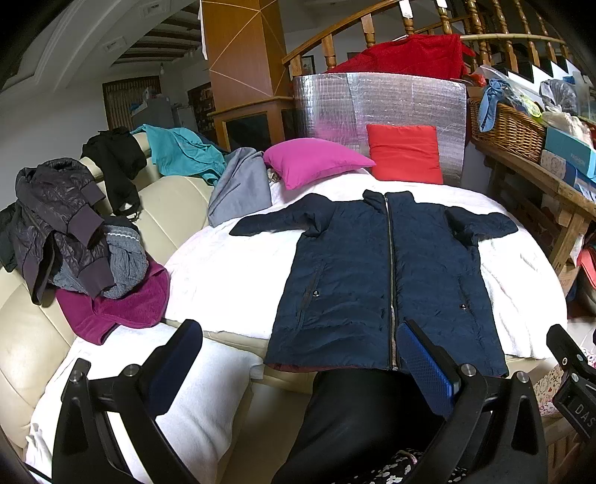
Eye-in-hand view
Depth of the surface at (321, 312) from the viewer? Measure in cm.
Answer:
40.8 centimetres.
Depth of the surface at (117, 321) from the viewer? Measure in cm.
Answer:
44.6 centimetres.
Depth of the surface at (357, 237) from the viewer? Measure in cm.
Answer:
60.4 centimetres.
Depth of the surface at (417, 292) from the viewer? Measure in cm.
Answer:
40.2 centimetres.
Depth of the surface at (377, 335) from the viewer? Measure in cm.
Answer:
33.2 centimetres.
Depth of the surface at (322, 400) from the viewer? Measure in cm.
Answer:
27.5 centimetres.
